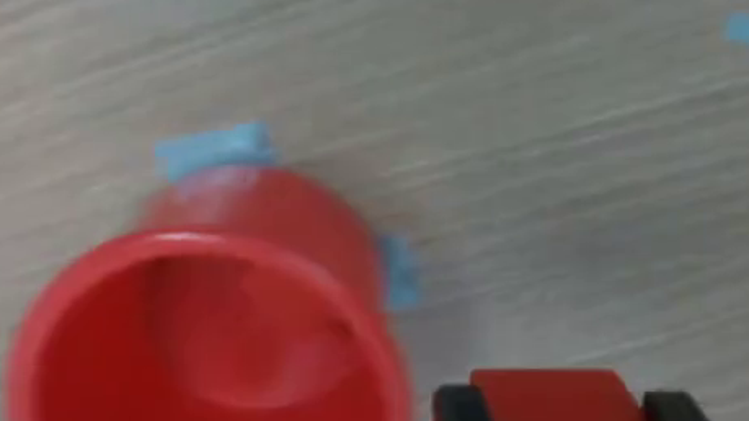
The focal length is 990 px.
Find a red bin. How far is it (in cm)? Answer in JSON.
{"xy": [212, 356], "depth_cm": 30.8}
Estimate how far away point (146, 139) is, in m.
0.294
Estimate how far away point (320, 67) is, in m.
0.285
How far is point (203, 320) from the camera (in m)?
0.304
